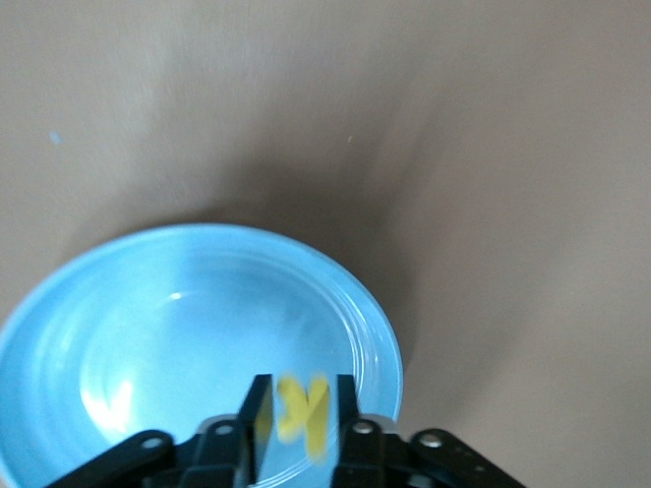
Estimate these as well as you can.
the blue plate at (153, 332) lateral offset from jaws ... Left: 78mm
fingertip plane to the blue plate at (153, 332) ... 35mm
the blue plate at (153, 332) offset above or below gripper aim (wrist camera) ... Up: 16mm
